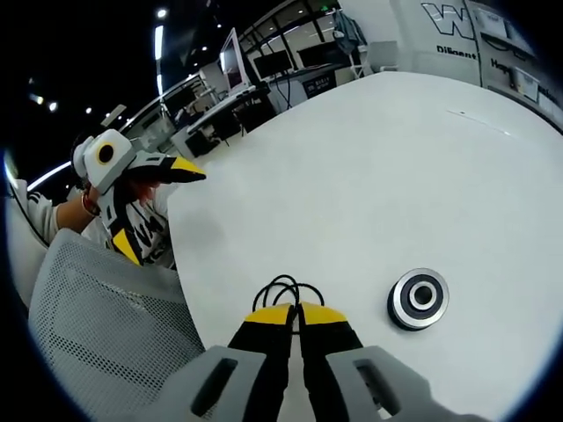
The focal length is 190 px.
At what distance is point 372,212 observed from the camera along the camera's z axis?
0.552ft

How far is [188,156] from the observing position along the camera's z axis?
10.381 ft

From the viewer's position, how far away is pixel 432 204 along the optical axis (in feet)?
0.475

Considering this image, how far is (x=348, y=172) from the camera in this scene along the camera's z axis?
220 millimetres

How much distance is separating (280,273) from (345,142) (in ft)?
0.730

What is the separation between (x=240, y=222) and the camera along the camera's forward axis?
23.0cm

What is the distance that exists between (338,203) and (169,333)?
23.3cm

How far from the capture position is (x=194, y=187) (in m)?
0.375

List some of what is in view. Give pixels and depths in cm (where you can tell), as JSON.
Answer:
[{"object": "rings", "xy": [283, 285]}, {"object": "bare metal wheel", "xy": [420, 300], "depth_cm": 8.6}]

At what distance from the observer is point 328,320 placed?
0.263ft

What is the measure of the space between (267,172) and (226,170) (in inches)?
4.90

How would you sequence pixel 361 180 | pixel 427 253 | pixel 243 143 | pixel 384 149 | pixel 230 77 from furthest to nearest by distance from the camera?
1. pixel 230 77
2. pixel 243 143
3. pixel 384 149
4. pixel 361 180
5. pixel 427 253

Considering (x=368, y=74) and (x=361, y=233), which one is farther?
(x=368, y=74)

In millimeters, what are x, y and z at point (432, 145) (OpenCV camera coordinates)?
(207, -102, 197)

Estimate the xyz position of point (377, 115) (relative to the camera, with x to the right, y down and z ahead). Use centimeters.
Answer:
(17.8, -20.3, 30.7)

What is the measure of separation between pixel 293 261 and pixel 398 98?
1.562ft

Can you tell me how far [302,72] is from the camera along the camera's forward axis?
1717 millimetres

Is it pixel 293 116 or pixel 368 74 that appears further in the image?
pixel 368 74
